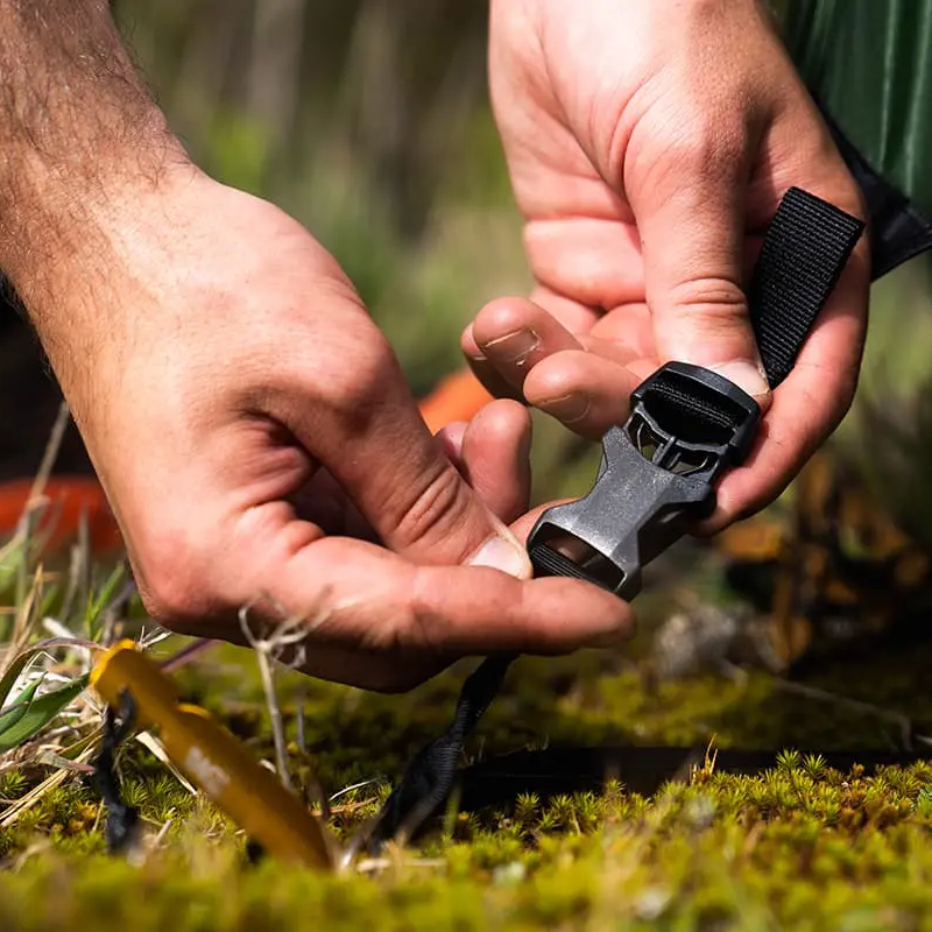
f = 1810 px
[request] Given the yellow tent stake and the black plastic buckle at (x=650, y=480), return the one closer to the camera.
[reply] yellow tent stake
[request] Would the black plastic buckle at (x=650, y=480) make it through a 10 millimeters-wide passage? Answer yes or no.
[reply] no
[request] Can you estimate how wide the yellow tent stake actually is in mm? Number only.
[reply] 13
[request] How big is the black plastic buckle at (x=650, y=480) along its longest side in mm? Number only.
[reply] 64
